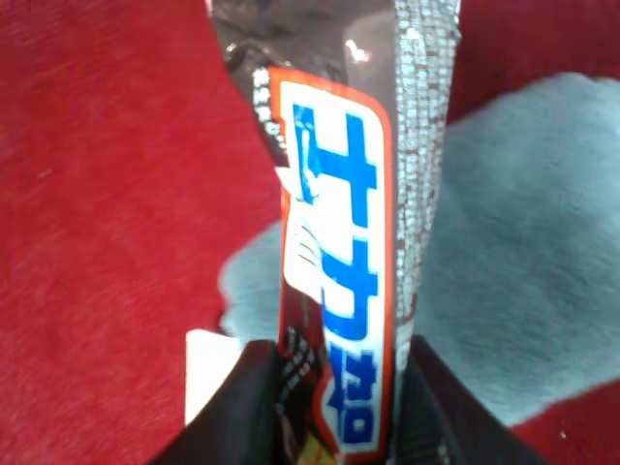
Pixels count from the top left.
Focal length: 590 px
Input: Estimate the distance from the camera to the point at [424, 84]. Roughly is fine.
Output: 3 inches
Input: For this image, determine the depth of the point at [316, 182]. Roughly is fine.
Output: 3 inches
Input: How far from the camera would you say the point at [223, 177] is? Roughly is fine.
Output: 10 inches
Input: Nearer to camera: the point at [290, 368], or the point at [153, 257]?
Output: the point at [290, 368]
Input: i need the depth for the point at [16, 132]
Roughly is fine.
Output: 9 inches
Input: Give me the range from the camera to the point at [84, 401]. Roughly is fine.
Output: 10 inches
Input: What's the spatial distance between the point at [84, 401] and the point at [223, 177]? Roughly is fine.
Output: 5 inches
